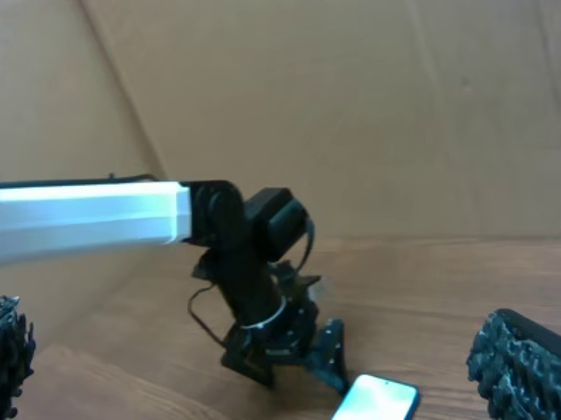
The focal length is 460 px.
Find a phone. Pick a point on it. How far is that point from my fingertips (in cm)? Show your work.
Where the fingertips would meet: pixel (262, 331), depth ≈ 9.5 cm
Phone: pixel (382, 399), depth ≈ 47.9 cm
Forward = object depth − fingertip depth = 47.9 − 9.5 = 38.4 cm
Right of the fingertips ≈ 12.5 cm
Down from the fingertips ≈ 21.3 cm
Straight-line distance = √(forward² + right² + down²) = √(38.4² + 12.5² + 21.3²) = 45.7 cm
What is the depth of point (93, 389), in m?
0.73
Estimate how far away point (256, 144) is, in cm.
87.5
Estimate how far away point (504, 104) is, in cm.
57.0
